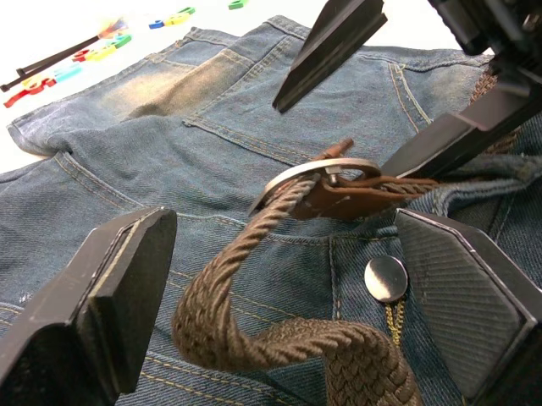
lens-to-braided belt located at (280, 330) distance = 91mm.
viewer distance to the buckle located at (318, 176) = 111mm.
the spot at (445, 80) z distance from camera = 229mm.
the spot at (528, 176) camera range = 132mm.
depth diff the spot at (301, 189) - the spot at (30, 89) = -371mm.
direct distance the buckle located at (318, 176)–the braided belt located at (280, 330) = 50mm.
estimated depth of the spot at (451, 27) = 130mm.
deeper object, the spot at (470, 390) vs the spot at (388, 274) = The spot at (388, 274).
